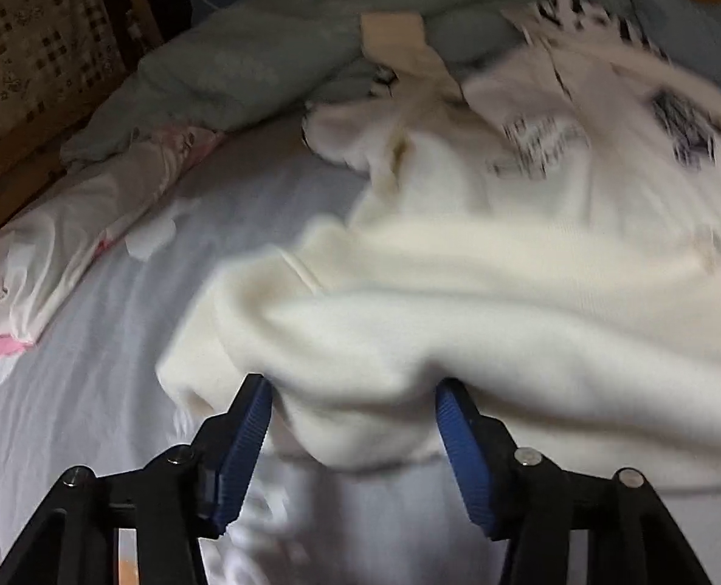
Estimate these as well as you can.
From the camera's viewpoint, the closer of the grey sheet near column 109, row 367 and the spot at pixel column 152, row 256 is the grey sheet near column 109, row 367.
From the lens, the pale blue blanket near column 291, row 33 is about 52 centimeters away.
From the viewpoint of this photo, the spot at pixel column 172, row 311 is 26 centimeters away.
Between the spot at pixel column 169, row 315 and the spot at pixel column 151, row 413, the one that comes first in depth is the spot at pixel column 151, row 413.
